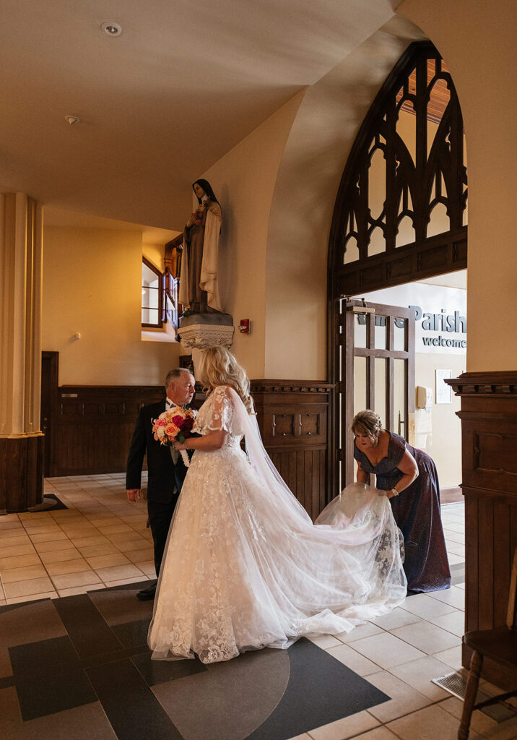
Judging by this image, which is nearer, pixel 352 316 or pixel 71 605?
pixel 71 605

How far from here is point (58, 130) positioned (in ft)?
18.2

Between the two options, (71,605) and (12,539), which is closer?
(71,605)

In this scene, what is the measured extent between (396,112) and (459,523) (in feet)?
15.2

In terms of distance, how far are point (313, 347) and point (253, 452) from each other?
2.26 meters

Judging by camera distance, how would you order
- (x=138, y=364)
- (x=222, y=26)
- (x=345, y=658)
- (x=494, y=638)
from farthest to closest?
(x=138, y=364) → (x=222, y=26) → (x=345, y=658) → (x=494, y=638)

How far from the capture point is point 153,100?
16.1 feet

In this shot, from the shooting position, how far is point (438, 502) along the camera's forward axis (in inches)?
172

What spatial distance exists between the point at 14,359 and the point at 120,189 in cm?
268

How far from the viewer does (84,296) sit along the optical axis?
10.7 metres

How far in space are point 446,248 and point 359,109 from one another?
178cm

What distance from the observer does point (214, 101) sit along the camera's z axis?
4938 mm

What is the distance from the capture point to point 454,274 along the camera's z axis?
7.98 meters

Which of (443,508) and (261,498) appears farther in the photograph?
(443,508)

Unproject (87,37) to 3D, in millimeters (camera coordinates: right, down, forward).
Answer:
(-1259, -2451, 4023)

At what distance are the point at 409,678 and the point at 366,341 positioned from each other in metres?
3.49

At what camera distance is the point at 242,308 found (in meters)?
5.78

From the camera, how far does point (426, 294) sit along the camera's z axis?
780cm

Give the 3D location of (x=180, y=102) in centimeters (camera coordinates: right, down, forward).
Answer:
(-71, -242, 495)

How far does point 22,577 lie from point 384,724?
335cm

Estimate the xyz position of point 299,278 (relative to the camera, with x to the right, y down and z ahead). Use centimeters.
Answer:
(41, -92, 551)

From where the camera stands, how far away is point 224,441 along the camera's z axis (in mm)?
3430

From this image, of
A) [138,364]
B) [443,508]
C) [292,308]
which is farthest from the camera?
[138,364]
